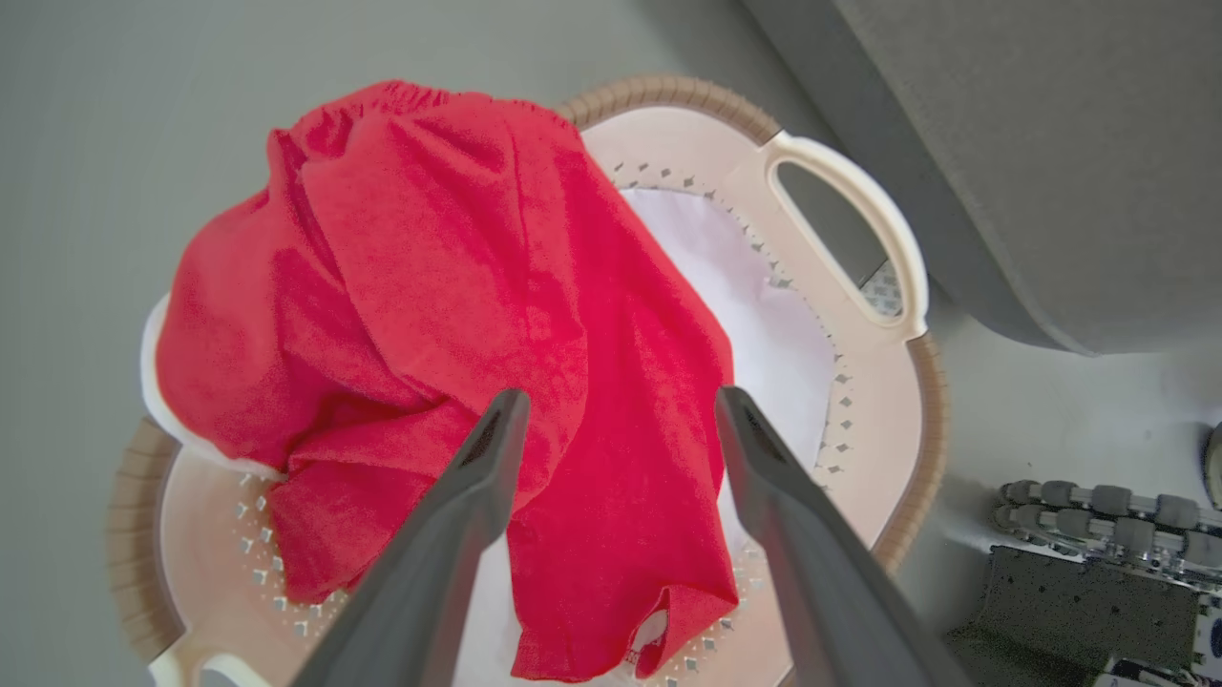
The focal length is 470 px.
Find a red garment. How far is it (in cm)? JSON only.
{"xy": [439, 270], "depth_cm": 14.2}
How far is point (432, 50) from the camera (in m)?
0.318
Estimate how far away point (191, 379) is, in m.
0.134
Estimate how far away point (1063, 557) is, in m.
0.373
